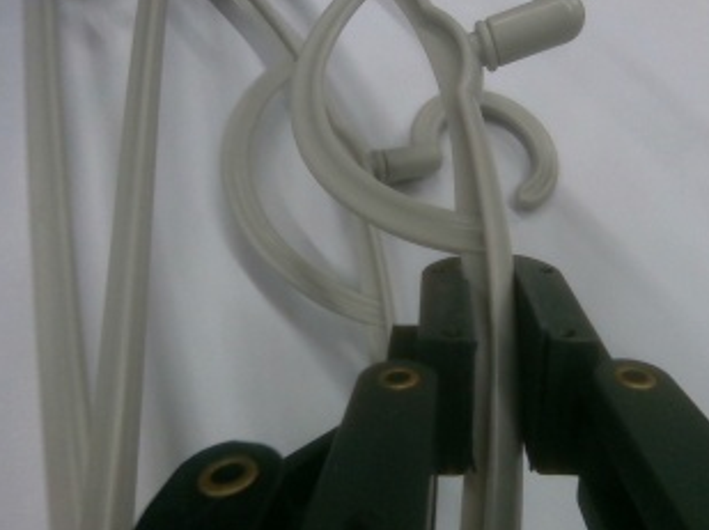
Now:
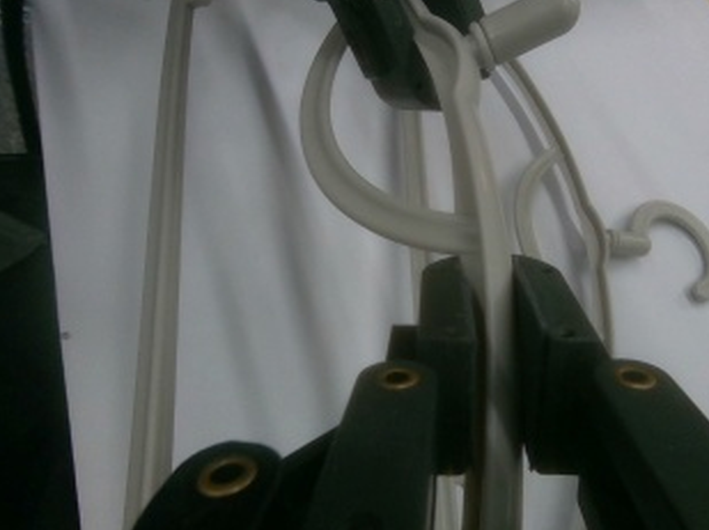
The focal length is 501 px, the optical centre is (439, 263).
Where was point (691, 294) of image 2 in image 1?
[515, 202]
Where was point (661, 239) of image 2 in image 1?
hidden
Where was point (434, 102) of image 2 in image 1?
moved
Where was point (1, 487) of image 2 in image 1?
out of view
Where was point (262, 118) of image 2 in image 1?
out of view
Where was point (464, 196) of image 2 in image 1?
moved
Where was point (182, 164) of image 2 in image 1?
out of view
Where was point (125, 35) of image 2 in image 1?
out of view
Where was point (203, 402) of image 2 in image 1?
out of view
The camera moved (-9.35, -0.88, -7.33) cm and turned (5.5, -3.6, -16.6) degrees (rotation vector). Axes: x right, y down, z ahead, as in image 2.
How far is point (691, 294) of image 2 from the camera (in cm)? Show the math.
Match in image 1: (515, 202)
Lens distortion: small
Corrected for the turn = (515, 202) rotated by (-5.5, 3.6, 16.6) degrees = (554, 278)
Parallax in x = 554 − 691 = -137 px
Pixels from centre = 554 − 439 = 115 px
Depth = (focal length × move right − pixels from centre × move ahead) / parallax = (501 × (-9.35) − 115 × (-7.33)) / (-137) = (-4684.35 − (-842.95)) / (-137) = -3841.4 / (-137) = 28.0 cm
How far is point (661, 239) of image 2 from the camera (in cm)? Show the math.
Match in image 1: hidden, so can't triangulate
Depth ≈ 29.0 cm
